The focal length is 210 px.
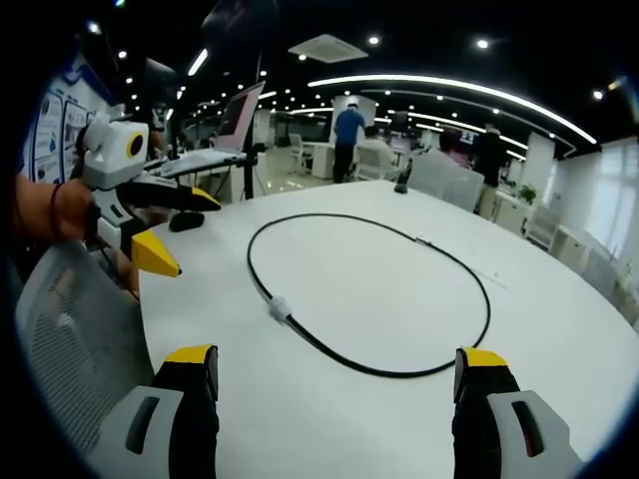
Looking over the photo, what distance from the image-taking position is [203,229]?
0.453 m

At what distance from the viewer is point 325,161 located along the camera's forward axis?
3831 millimetres

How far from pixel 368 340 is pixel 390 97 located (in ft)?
20.638

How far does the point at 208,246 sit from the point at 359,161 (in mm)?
2776

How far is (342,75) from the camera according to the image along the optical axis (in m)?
3.572

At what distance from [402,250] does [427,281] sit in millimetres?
113

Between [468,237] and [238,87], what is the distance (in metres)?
5.772

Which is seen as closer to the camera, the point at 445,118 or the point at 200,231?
the point at 200,231

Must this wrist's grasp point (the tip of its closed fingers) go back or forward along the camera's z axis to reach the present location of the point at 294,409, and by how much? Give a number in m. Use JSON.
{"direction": "forward", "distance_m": 0.035}

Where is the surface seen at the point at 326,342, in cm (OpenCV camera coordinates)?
(-0.2, 11.3, 23.9)

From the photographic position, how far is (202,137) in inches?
162.22

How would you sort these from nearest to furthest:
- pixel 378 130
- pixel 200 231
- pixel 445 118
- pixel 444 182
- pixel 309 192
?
pixel 200 231 < pixel 309 192 < pixel 444 182 < pixel 378 130 < pixel 445 118

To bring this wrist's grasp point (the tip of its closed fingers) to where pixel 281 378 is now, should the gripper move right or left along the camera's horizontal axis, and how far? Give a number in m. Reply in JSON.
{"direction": "left", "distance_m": 0.055}

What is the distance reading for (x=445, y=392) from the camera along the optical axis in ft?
0.576

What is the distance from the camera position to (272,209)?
0.596 meters

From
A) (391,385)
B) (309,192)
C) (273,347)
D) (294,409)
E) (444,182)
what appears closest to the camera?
(294,409)

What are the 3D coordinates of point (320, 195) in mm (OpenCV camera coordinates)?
(-29, -199, 758)

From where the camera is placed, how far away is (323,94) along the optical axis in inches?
192.11

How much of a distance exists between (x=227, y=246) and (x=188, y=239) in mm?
115

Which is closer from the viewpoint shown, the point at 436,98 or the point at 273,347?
the point at 273,347

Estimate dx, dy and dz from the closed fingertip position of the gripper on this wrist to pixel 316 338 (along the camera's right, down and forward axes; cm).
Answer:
(-2.0, 4.6, 11.3)

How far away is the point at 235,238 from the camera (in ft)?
1.421

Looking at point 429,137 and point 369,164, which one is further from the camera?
point 429,137

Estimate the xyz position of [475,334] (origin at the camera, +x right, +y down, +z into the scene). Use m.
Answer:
(0.227, 0.132, 0.251)

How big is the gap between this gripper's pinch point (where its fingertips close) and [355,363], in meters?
0.113

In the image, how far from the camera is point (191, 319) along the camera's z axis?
0.234 meters

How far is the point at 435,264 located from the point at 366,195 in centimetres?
49.4
